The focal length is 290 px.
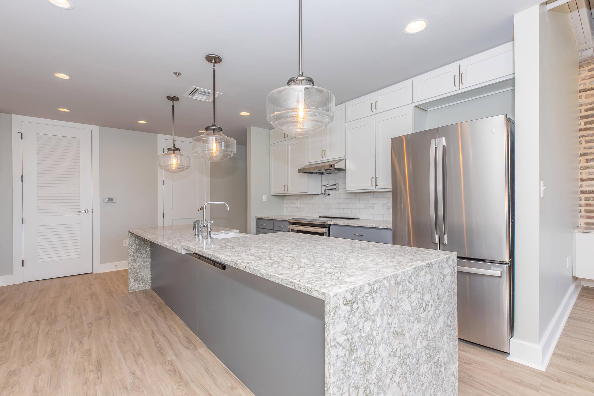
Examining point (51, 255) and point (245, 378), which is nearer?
point (245, 378)

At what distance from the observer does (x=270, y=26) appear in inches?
81.5

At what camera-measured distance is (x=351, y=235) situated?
3.27m

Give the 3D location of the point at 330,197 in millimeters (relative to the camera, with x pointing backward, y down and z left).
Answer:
(-4348, -9, -502)

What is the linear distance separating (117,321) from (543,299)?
3508 millimetres

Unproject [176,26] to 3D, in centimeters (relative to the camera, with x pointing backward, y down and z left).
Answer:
(-205, -123, 86)

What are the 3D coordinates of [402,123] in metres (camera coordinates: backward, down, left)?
(-3.04, -0.79, -1.11)

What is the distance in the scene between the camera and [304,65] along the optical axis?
2619mm

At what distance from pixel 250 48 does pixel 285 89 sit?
1.11 meters

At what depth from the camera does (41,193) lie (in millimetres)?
4238

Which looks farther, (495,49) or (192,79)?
(192,79)

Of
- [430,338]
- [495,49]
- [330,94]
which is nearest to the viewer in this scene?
[430,338]

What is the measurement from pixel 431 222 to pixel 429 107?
1.42m

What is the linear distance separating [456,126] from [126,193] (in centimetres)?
499

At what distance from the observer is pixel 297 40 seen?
2.27 metres

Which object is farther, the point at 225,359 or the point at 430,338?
the point at 225,359

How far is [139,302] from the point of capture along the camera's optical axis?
3.20m

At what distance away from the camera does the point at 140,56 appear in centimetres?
244

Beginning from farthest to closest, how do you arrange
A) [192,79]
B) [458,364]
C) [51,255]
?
1. [51,255]
2. [192,79]
3. [458,364]

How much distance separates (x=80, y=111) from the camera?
12.8 ft

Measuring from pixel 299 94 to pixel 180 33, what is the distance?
1281mm

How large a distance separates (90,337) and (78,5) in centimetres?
247

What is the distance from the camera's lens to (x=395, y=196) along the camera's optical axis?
261 centimetres
